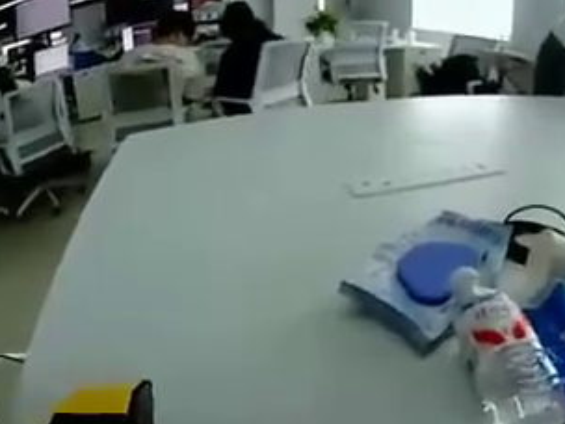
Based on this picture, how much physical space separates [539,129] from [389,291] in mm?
797

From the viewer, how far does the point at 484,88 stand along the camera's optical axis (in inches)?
96.83

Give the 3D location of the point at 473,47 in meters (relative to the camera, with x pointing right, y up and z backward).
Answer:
(1.434, 1.305, -2.621)

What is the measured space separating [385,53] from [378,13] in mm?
1737

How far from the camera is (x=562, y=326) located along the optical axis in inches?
10.70

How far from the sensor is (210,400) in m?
0.29

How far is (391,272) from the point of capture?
39.7 centimetres

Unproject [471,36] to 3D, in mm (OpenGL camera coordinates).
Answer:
(1421, 1399, -2610)

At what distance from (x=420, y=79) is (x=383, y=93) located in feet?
1.98

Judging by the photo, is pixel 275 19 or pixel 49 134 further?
pixel 275 19

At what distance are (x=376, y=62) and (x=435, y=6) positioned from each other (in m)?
1.27

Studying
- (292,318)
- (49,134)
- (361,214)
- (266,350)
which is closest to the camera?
(266,350)

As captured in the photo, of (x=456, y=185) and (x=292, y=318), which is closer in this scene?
(x=292, y=318)

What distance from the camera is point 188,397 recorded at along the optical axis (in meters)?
0.29

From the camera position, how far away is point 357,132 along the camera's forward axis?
864 millimetres

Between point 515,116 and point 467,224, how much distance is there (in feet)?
2.45

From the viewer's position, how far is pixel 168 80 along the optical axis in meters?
2.08

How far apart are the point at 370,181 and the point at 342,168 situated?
7.5 centimetres

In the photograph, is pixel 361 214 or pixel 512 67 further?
pixel 512 67

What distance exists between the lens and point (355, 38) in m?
3.18

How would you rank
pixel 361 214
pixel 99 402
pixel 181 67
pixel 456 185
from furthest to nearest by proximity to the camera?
1. pixel 181 67
2. pixel 456 185
3. pixel 361 214
4. pixel 99 402

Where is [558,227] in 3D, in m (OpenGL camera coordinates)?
(0.377, -0.021, -0.447)

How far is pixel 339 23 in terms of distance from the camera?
320.3 cm
